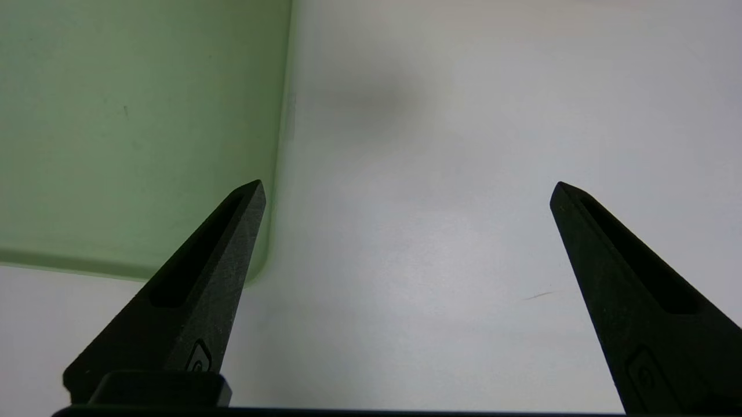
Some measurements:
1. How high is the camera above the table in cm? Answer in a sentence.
The camera is 26.6 centimeters above the table.
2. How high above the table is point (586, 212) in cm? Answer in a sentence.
Relative to the table, the height of point (586, 212) is 16.9 centimeters.
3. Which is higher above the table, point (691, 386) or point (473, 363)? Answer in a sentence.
Of point (691, 386) and point (473, 363), point (691, 386) is higher.
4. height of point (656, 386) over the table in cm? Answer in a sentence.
Measured up from the table, point (656, 386) is at 20.2 centimeters.
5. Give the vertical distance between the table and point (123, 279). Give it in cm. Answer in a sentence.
Relative to the table, the height of point (123, 279) is 0.0 centimeters.
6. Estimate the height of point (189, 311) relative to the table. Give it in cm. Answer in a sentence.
Measured up from the table, point (189, 311) is at 19.8 centimeters.
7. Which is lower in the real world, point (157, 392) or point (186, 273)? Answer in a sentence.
The one that's lower is point (186, 273).
